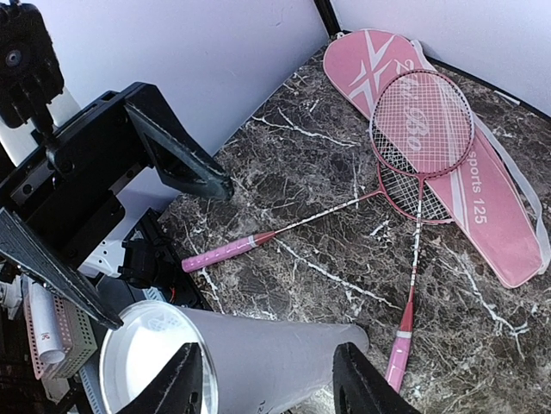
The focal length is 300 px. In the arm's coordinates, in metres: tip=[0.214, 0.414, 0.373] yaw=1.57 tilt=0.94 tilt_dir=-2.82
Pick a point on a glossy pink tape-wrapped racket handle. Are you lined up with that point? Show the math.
Glossy pink tape-wrapped racket handle: pixel (400, 349)
Spot straight below the gripper: (368, 334)
Gap right in the picture ~ 0.048 m
Gap up in the picture ~ -0.027 m
Picture right, in the arm's axes = (cos(yaw), sin(yaw)) = (cos(1.57), sin(1.57)) = (0.001, 1.000)
Picture up, in the arm's axes = (-sin(yaw), cos(yaw)) = (-1.000, 0.001)
Move = gap right * picture right + gap up * picture up = 0.048 * (0.001, 1.000) + (-0.027) * (-1.000, 0.001) = (0.027, 0.048) m
Goal = tip + move = (0.214, 0.414) + (0.027, 0.048) = (0.241, 0.462) m
Distance to move = sqrt(0.027**2 + 0.048**2) = 0.055 m
Lined up (within 0.02 m)? 0.055 >= 0.02, so no
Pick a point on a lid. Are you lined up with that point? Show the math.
Lid: pixel (156, 329)
Spot straight below the gripper: (368, 334)
Gap right in the picture ~ -0.049 m
Gap up in the picture ~ 0.008 m
Picture right, in the arm's axes = (cos(yaw), sin(yaw)) = (cos(1.57), sin(1.57)) = (0.001, 1.000)
Picture up, in the arm's axes = (-sin(yaw), cos(yaw)) = (-1.000, 0.001)
Move = gap right * picture right + gap up * picture up = -0.049 * (0.001, 1.000) + 0.008 * (-1.000, 0.001) = (-0.008, -0.049) m
Goal = tip + move = (0.214, 0.414) + (-0.008, -0.049) = (0.206, 0.365) m
Distance to move = sqrt((-0.008)**2 + (-0.049)**2) = 0.050 m
Lined up (within 0.02 m)? 0.050 >= 0.02, so no
